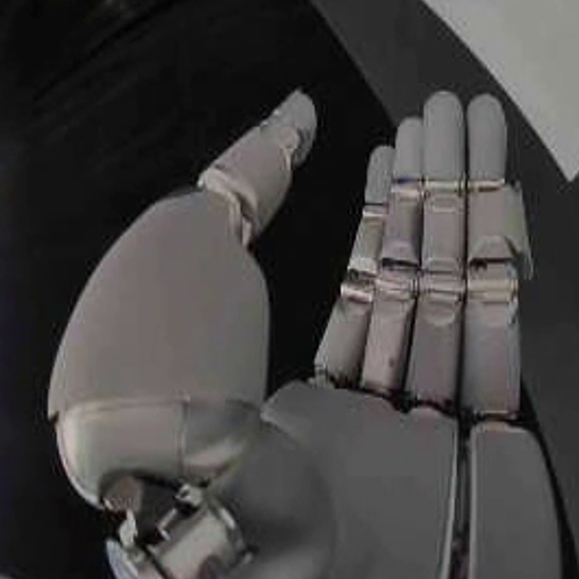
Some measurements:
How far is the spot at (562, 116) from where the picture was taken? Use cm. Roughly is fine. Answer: It's about 11 cm away.
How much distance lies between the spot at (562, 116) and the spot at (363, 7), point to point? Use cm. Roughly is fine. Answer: 28 cm
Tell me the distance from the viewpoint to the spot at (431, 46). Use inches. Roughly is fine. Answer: Close to 8 in.
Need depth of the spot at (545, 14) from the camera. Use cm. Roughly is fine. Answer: Looks like 9 cm.
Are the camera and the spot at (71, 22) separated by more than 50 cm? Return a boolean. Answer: true
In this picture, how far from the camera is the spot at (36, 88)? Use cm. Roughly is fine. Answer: Around 103 cm.
